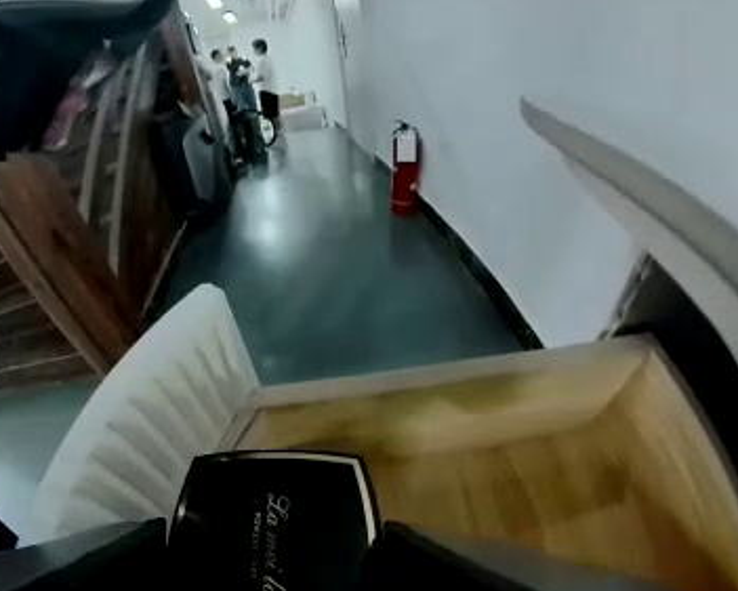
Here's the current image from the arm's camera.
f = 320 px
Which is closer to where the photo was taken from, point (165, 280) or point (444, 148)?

In the depth comparison of point (165, 280) and point (444, 148), the closer one is point (165, 280).

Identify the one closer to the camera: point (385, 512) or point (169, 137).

Of point (385, 512) and point (169, 137), the camera is closer to point (385, 512).

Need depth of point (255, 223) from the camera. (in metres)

The depth of point (255, 223) is 1.86 metres.

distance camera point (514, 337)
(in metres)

Point (514, 337) lies at roughly 1.11 metres from the camera.

